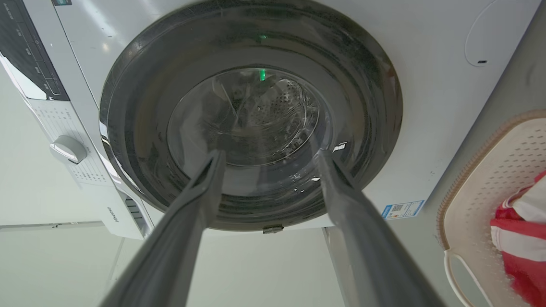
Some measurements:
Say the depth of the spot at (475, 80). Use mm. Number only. 408
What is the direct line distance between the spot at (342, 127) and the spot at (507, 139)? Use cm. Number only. 21.6
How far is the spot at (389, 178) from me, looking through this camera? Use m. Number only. 0.534
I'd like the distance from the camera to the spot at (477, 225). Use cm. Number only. 42.2
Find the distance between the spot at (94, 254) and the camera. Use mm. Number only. 1298
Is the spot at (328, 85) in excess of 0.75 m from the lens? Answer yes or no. No.
